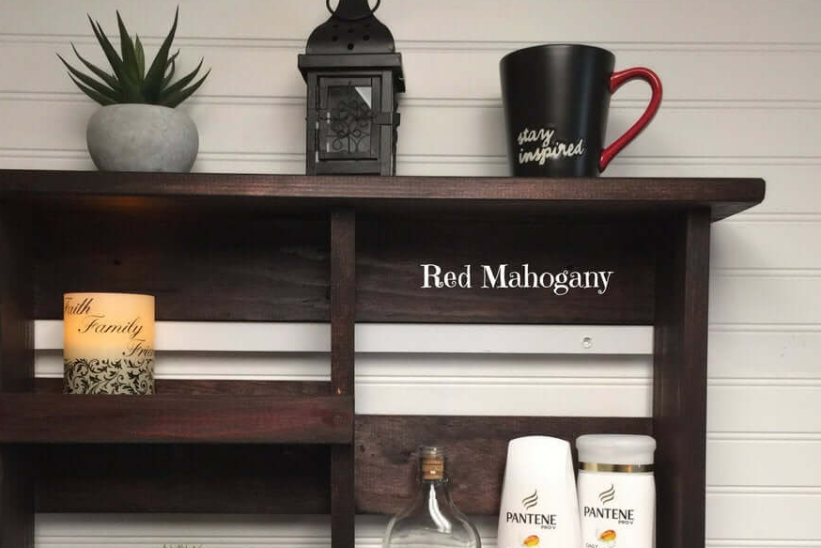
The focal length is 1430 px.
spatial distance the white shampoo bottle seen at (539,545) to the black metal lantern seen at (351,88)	41.7 cm.
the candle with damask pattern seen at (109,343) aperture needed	7.5 cm.
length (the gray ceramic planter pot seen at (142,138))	9.2 cm.
